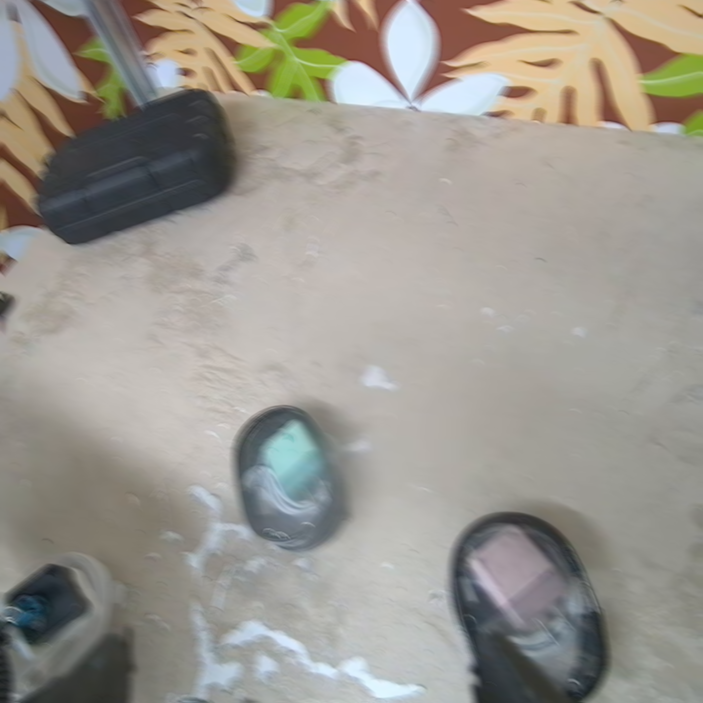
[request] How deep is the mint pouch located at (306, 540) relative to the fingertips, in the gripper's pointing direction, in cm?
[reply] 20
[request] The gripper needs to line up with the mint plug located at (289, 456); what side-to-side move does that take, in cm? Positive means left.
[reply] 1
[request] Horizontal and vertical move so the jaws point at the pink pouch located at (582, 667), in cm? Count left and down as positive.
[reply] (-15, 16)
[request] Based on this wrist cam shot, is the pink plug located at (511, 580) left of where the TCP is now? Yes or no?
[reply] no
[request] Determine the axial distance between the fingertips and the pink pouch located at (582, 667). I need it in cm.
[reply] 11
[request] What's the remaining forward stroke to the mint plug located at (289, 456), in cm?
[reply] 25
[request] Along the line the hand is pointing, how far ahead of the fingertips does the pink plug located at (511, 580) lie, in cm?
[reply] 15
